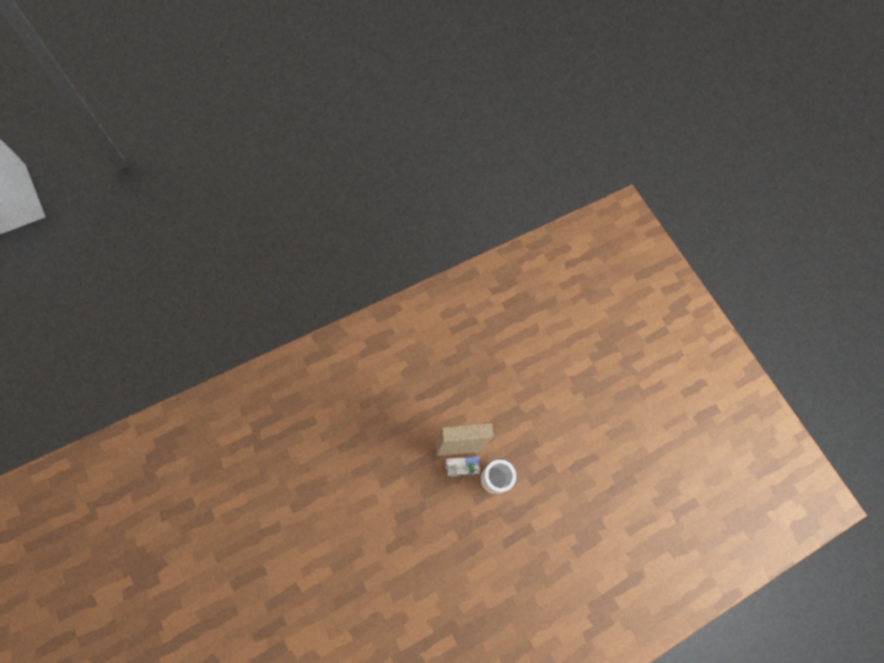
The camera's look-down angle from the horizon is 70°.
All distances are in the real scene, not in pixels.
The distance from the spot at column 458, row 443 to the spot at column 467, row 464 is 4.2 inches.
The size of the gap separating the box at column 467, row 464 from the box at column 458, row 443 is 0.4 inches.
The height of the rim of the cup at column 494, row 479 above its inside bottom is 2.4 inches.
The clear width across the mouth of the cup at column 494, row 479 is 1.6 inches.
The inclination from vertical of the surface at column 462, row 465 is 90°.
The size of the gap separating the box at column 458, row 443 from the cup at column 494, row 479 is 1.1 inches.
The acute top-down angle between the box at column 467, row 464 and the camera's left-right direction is 4°.
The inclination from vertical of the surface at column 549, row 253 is 90°.
